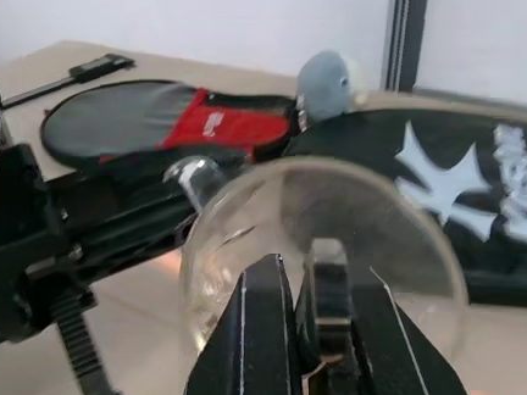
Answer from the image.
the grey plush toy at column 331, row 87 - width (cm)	6.1
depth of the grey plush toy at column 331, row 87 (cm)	44.9
